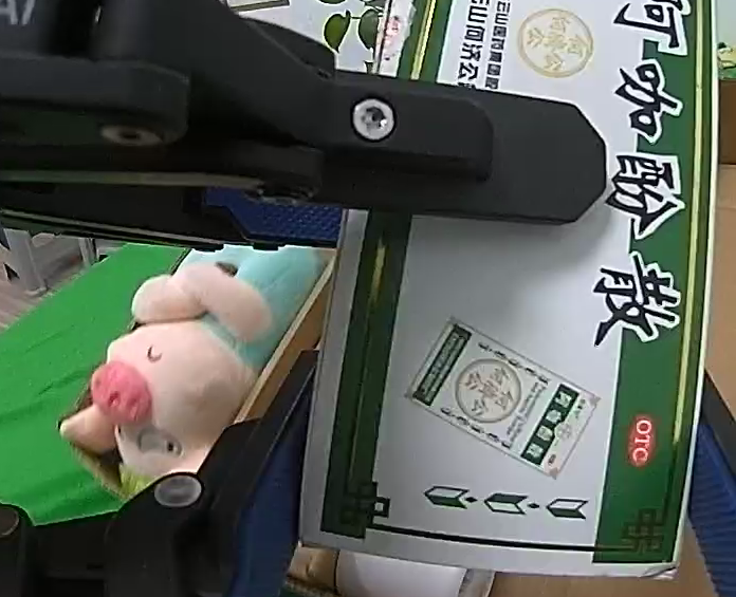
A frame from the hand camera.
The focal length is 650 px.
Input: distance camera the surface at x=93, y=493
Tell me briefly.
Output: Looks like 15.8 inches.
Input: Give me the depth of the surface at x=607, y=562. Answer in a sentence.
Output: I'd say 3.6 inches.
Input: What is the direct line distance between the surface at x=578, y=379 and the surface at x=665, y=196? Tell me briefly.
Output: ~1.3 inches
